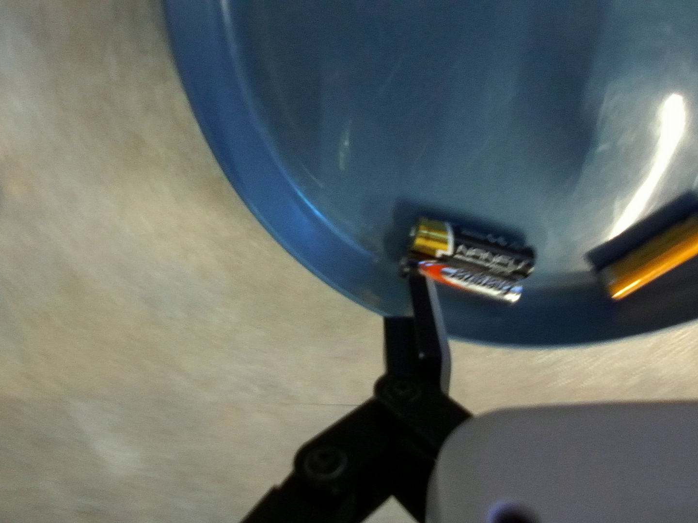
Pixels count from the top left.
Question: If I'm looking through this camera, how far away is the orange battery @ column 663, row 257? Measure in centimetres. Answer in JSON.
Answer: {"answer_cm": 19.0}

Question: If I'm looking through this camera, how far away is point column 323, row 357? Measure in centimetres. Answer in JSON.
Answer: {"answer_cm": 25.3}

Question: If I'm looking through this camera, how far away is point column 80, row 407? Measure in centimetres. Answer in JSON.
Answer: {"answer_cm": 28.7}

